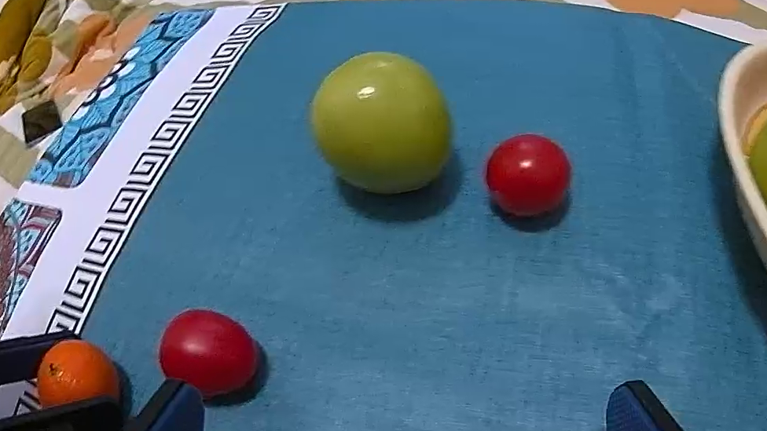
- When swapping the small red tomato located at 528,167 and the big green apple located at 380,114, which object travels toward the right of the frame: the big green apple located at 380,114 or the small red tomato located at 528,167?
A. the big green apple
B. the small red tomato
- A
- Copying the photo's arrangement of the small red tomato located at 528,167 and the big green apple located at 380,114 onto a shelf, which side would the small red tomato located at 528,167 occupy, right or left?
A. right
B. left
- A
